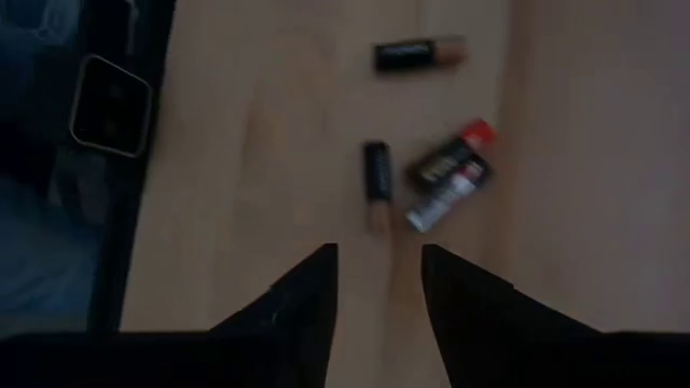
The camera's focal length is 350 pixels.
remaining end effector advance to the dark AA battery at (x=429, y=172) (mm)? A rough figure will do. 76 mm.
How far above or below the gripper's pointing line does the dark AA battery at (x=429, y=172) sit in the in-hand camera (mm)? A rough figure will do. Up 4 mm.
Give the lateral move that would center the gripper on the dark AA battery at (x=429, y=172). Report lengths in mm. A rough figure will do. Right 31 mm.
